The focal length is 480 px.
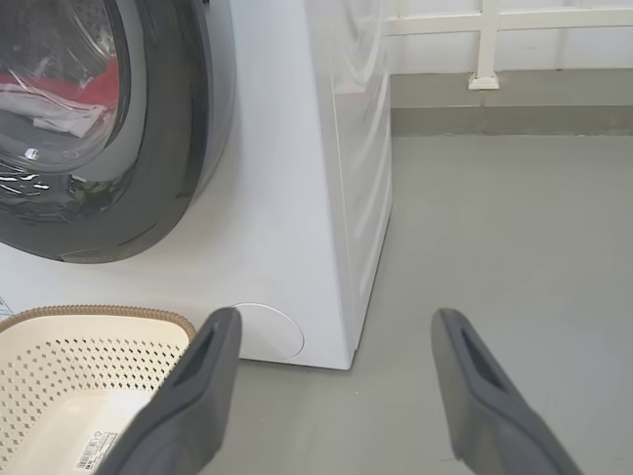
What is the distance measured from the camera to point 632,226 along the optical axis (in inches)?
29.69

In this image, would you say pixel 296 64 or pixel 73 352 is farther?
pixel 73 352

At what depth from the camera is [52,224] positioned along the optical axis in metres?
0.481

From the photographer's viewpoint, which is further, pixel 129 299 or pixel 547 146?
pixel 547 146

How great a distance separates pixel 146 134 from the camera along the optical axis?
1.283ft

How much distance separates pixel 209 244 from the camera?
503mm

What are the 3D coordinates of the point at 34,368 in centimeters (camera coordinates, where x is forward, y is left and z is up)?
(59.3, 35.3, -16.5)

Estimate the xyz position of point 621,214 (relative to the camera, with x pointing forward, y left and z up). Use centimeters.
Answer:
(78.3, -50.5, 3.8)

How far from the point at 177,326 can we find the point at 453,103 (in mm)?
798

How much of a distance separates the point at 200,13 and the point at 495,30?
2.870 feet

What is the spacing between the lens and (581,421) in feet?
1.649

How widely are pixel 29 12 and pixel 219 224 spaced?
0.296 meters

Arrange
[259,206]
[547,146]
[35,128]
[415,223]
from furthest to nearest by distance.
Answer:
[547,146]
[415,223]
[35,128]
[259,206]

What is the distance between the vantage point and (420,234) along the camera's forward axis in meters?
0.811

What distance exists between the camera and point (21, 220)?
19.44 inches

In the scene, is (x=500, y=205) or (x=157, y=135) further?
(x=500, y=205)

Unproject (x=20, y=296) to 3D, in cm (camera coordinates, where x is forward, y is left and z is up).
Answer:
(65.0, 40.7, -8.1)

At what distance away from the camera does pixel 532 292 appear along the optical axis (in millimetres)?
667

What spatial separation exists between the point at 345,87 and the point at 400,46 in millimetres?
749

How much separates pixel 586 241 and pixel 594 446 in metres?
0.358

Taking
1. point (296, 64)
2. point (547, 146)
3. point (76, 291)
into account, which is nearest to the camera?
point (296, 64)

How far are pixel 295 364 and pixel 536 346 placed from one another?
1.000ft

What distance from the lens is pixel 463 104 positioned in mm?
1042
